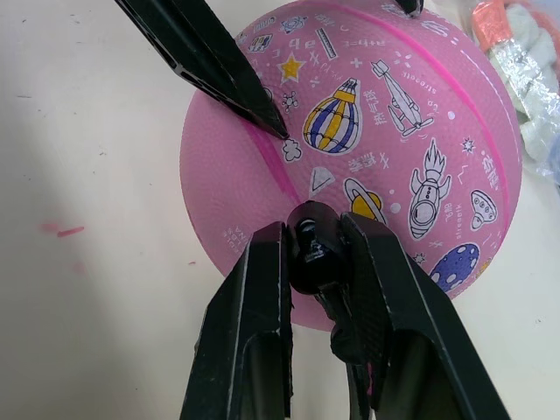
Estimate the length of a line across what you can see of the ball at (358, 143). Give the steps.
True size ≈ 12.6 cm
Edge pixels: (185, 126), (520, 159)
Size in pixels = sqrt((520 - 185)^2 + (159 - 126)^2) = 337 px
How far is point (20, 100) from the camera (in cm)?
22.2
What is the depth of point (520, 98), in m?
0.40
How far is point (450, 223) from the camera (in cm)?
10.9
